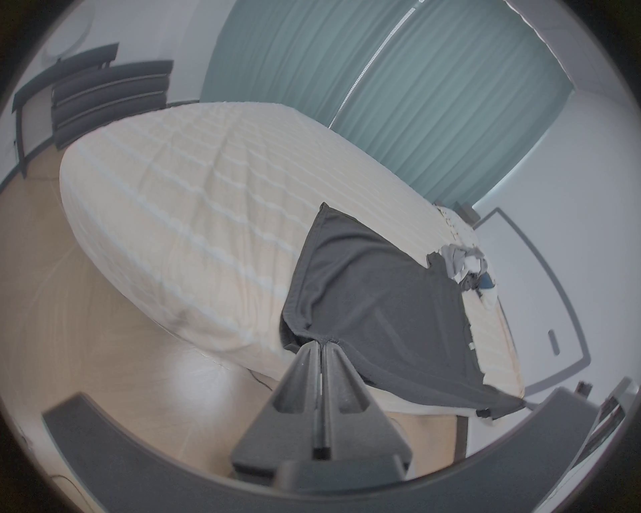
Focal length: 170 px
**Checking: how far is the spot at pixel (343, 146) from the spot at pixel (400, 130) (m)?**
0.760 m

**Find the distance between the spot at pixel (400, 130) and the camera. (Unit: m)**
1.239 m

**Report the depth value at the spot at pixel (343, 146). (Unit: m)**
0.977 m

**please estimate depth for the spot at pixel (392, 176)
(Unit: m)**
1.190 m

